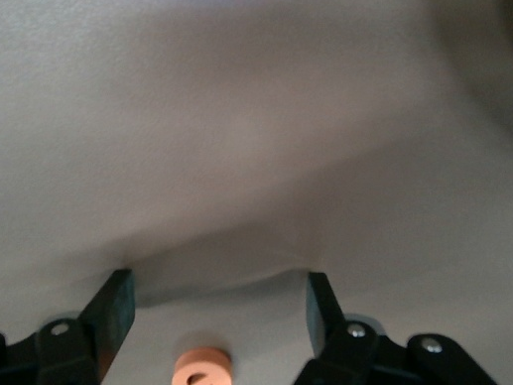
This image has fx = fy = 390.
(1) Find the gripper displacement, left-right and up-down in the camera view, that aligns it with the orange letter near [201, 366].
(A) 0.4 inches to the left, then 1.2 inches up (B) 0.4 inches to the left, then 1.2 inches down
Solution: B
(2) What's the z-distance of the orange letter near [201, 366] from the camera?
(A) 25.6 inches (B) 51.4 inches (C) 12.7 inches (D) 6.3 inches
Solution: D
